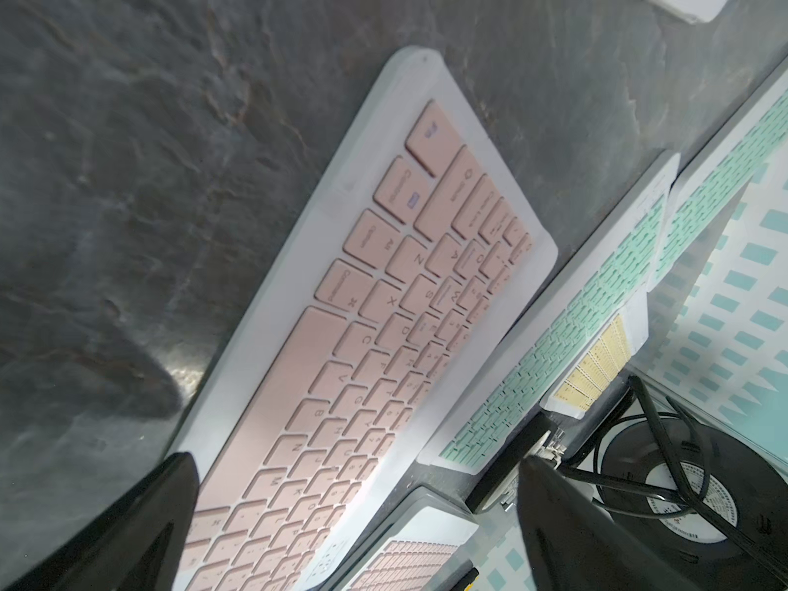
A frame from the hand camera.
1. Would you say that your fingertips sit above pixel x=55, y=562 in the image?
yes
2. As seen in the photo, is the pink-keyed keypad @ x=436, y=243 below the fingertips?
no
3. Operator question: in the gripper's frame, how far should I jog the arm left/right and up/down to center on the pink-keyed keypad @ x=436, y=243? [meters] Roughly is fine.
0.03 meters right and 0.05 meters up
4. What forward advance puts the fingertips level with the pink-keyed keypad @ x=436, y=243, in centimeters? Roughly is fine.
roughly 5 centimeters
